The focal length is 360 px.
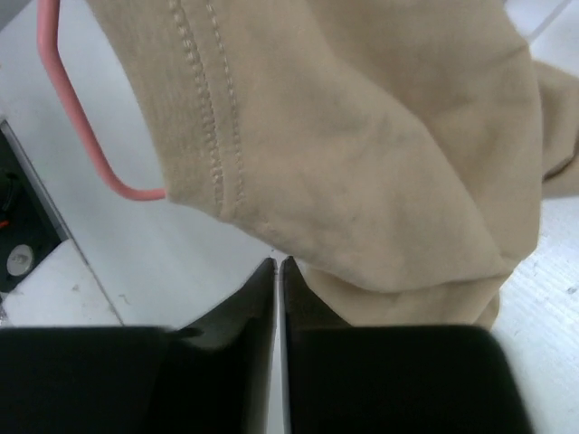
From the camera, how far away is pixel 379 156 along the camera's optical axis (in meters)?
0.12

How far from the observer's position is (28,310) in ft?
1.07

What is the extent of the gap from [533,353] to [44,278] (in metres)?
0.39

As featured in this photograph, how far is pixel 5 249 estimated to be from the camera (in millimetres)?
351

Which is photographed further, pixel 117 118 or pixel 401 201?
pixel 117 118

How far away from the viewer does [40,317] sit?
31.9cm

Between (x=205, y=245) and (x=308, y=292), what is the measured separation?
199 mm

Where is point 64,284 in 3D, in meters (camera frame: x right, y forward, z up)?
(-0.206, 0.321, -0.059)

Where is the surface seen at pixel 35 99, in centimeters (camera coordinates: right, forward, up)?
(-30.5, 42.1, 14.3)

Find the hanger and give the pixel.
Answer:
[136, 191]

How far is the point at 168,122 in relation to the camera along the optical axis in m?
0.08

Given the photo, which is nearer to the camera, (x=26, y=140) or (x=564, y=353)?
(x=564, y=353)

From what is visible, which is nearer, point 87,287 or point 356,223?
point 356,223

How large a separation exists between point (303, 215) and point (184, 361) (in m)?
0.08

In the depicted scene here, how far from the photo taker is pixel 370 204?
0.13 metres

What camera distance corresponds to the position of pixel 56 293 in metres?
0.32

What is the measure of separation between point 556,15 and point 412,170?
0.734 ft

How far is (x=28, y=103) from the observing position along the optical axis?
423 mm
